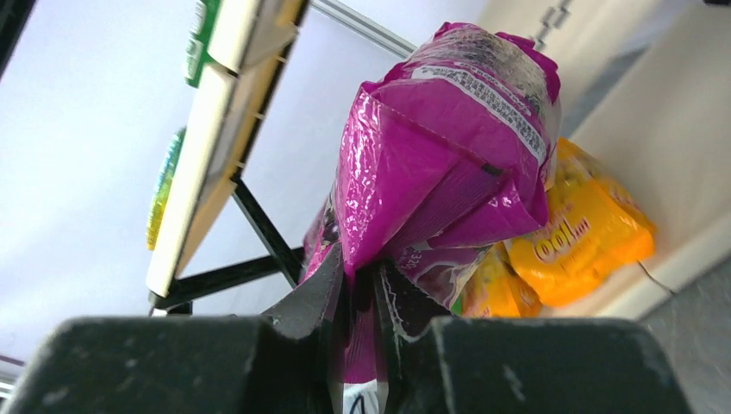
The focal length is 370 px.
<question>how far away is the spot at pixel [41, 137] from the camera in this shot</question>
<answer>75.8 cm</answer>
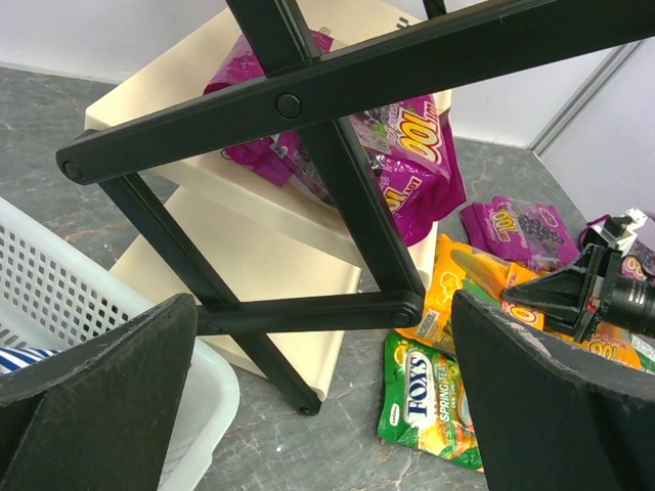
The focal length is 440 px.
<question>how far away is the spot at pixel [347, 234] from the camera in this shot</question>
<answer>28.6 cm</answer>
